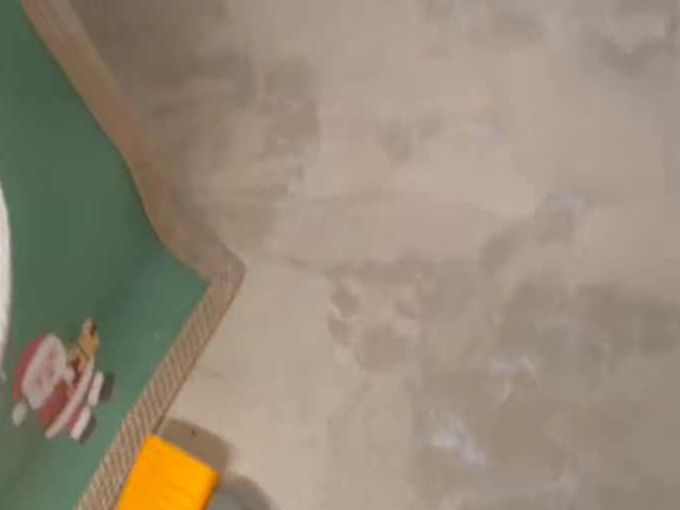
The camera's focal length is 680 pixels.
Is it more than 22 inches from the camera to point (538, 450)? Return JSON.
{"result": false}
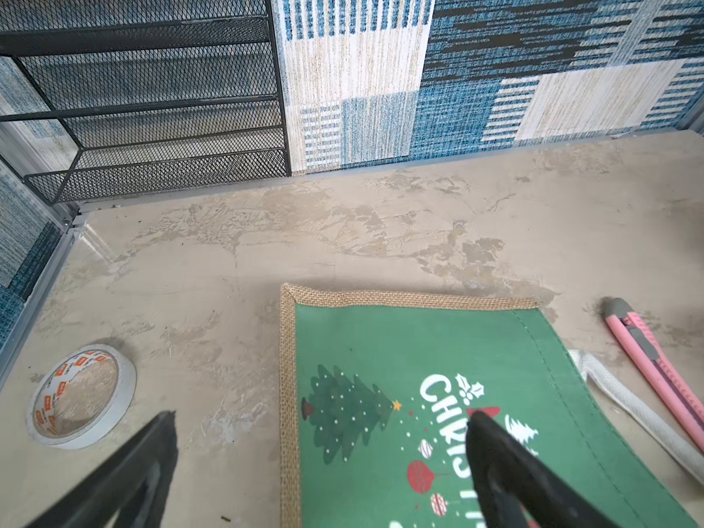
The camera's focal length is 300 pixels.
Is it more than 30 inches from the camera to point (5, 88)? Return JSON.
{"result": false}
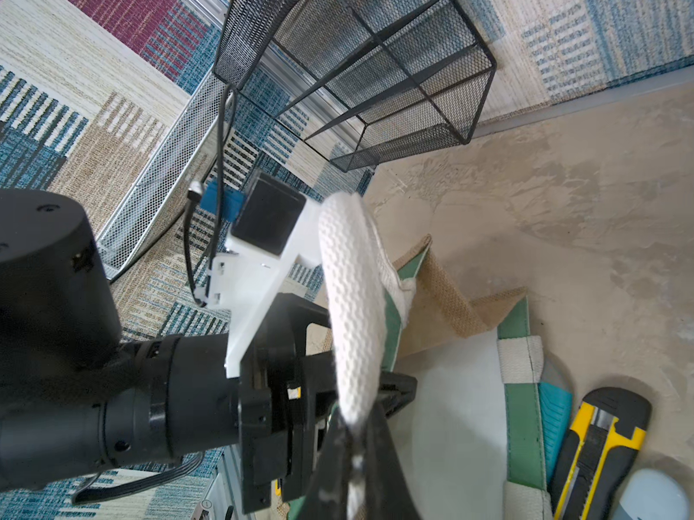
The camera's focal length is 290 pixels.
Is it more than 4.9 inches from the camera to point (603, 438)? Return JSON.
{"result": true}
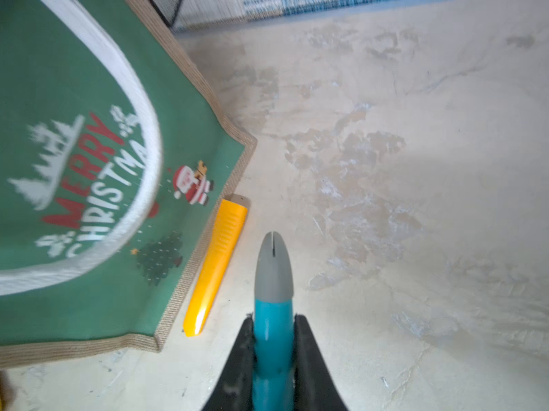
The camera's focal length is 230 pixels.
Is it more than 20 inches from the camera to point (415, 128)? Return JSON.
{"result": false}
